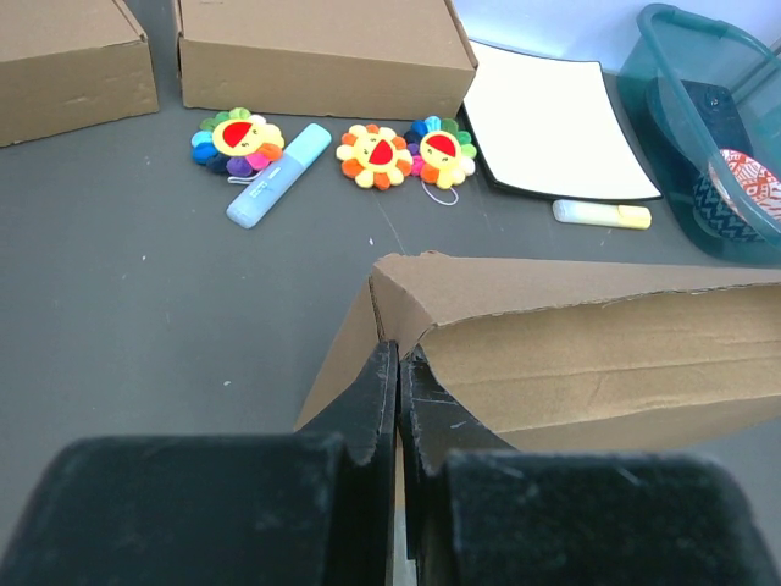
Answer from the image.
**Question:** Which direction, left or right, would the rainbow flower toy at pixel column 234, row 143 need to go to end up on the other side of the orange-and-yellow flower toy at pixel column 375, row 158 as seen by the camera?
**Answer:** right

**Question:** To push the orange-and-yellow flower toy at pixel column 375, row 158 toward the rainbow flower toy at pixel column 234, row 143, should I put my hand on the right or left side of the orange-and-yellow flower toy at pixel column 375, row 158, as seen from the camera?
**Answer:** right

